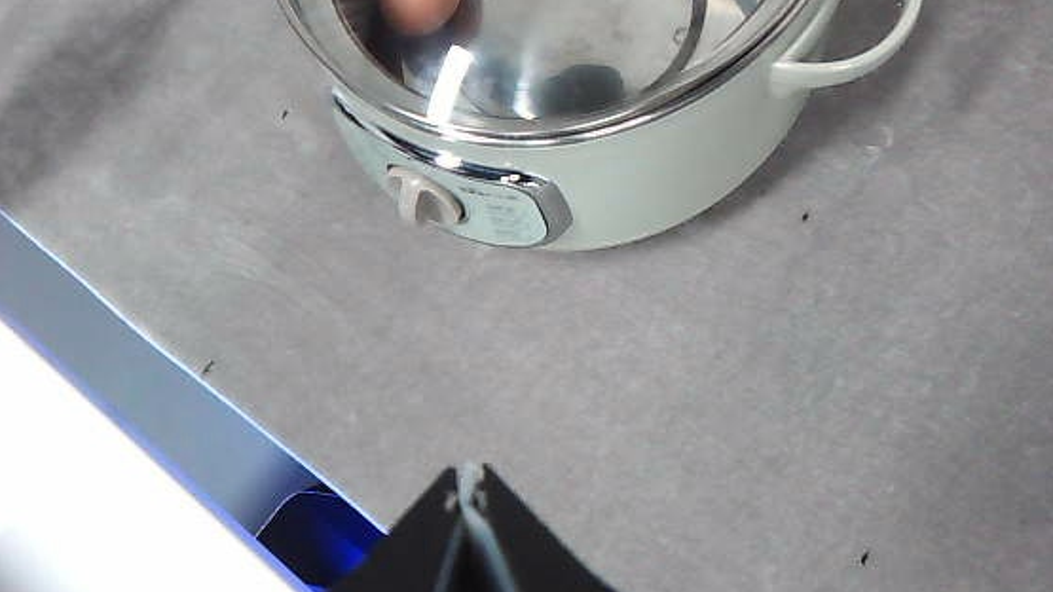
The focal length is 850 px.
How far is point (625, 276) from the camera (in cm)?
44.7
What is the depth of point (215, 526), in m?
0.449
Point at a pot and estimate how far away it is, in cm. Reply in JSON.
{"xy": [619, 65], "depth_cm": 43.3}
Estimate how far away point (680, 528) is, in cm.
40.8
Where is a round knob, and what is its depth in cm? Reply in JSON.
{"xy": [425, 202], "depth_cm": 38.2}
